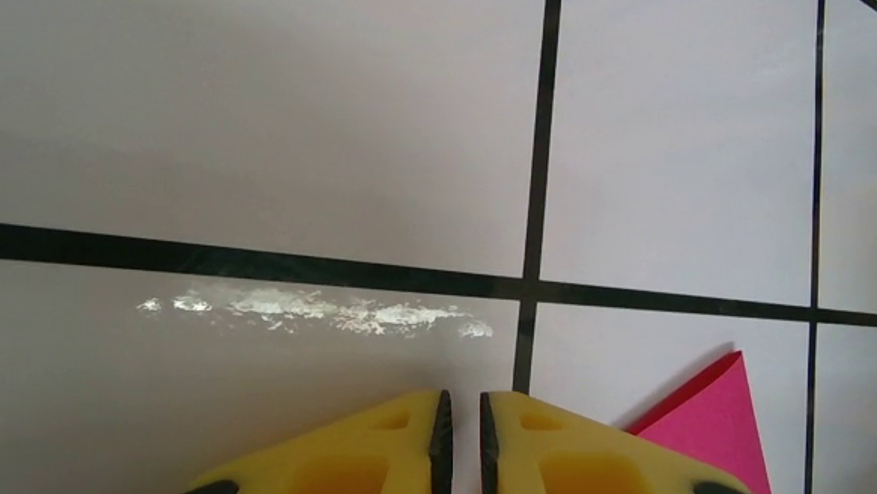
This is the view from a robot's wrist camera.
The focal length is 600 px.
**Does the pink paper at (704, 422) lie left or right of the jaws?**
right

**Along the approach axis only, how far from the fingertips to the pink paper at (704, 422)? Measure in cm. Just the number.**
2.6

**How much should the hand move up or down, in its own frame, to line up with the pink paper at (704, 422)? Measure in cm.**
down 2.9

